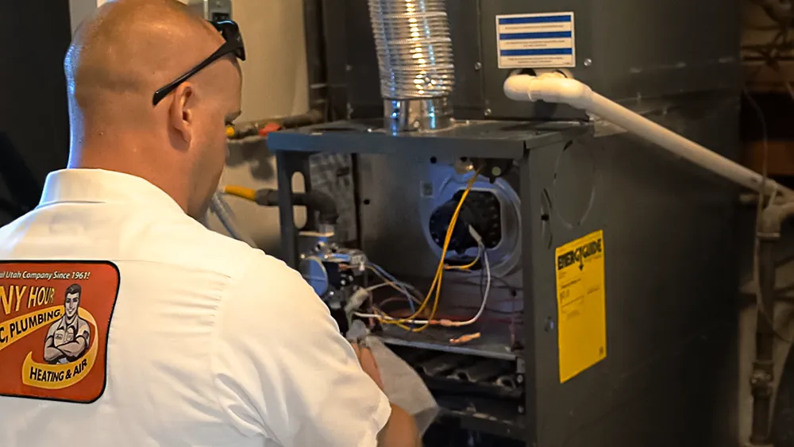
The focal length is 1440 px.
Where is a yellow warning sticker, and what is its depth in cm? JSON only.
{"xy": [581, 305], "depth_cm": 194.9}
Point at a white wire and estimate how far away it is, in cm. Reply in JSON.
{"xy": [448, 321], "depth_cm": 203.4}
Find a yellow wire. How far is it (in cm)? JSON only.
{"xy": [439, 269], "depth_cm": 200.5}
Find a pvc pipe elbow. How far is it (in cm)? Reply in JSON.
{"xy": [549, 90], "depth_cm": 188.8}
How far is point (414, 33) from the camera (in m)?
1.938
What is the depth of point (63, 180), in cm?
161.8
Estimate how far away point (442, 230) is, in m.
2.013
